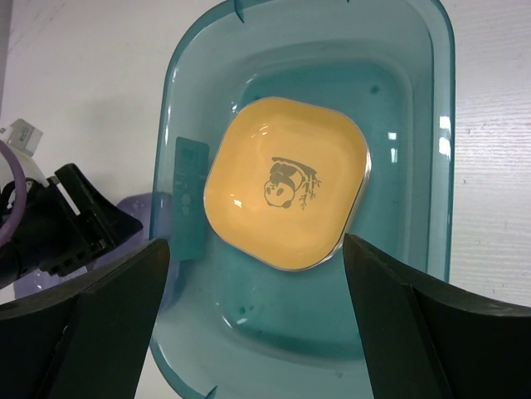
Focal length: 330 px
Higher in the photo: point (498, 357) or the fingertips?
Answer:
the fingertips
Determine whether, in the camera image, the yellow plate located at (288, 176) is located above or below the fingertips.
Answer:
above
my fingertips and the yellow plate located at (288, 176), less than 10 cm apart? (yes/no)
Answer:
no
